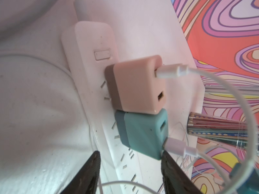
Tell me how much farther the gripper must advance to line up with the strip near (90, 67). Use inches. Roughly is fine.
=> 1in
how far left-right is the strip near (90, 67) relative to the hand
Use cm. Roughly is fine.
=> left by 3cm
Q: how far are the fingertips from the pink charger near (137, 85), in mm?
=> 59mm
